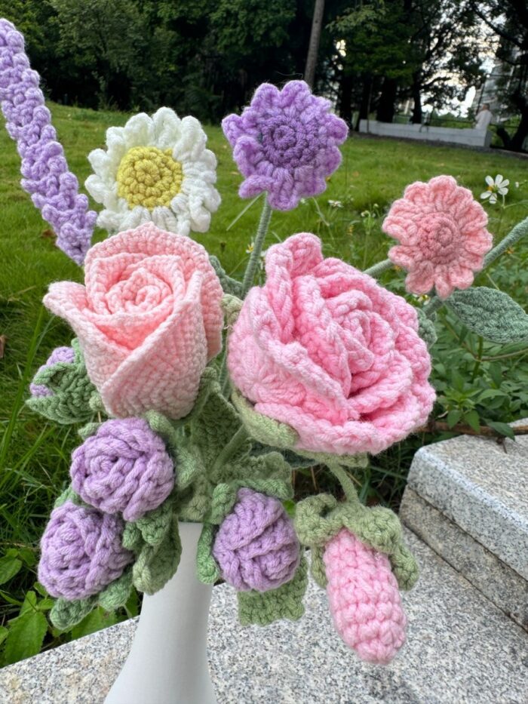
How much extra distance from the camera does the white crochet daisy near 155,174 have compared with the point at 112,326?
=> around 6 cm
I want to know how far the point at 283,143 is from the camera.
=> around 38 cm
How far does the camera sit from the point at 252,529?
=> around 36 cm
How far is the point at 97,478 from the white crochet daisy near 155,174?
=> around 15 cm
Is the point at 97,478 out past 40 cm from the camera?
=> no
